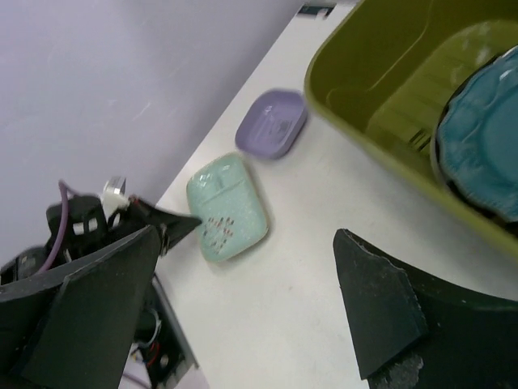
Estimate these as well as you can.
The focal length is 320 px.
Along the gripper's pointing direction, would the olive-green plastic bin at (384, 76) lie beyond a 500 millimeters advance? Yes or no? No.
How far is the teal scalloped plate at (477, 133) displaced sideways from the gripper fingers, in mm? Right 234 millimeters.
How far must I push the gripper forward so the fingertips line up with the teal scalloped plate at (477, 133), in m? 0.181 meters.
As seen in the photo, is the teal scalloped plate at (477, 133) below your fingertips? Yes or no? No.
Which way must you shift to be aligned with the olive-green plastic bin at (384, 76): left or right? Right.
